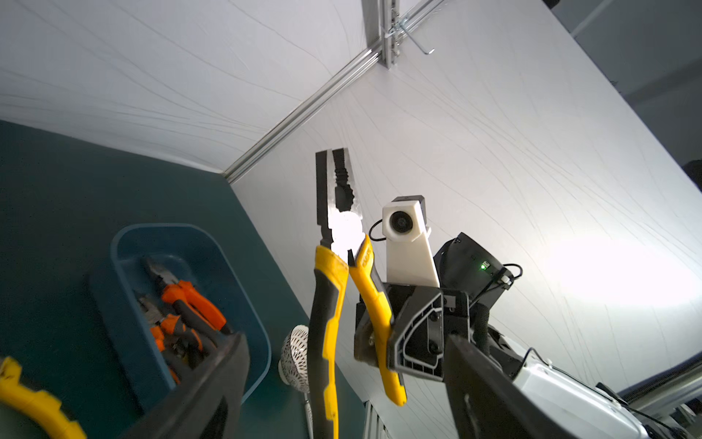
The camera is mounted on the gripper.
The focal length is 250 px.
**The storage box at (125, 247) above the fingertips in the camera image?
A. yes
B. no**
A

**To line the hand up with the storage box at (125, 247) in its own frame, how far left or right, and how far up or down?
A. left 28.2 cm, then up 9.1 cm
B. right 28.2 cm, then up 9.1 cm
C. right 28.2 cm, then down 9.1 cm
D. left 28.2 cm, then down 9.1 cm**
D

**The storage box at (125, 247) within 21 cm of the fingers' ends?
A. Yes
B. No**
B

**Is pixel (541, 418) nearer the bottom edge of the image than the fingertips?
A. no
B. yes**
B

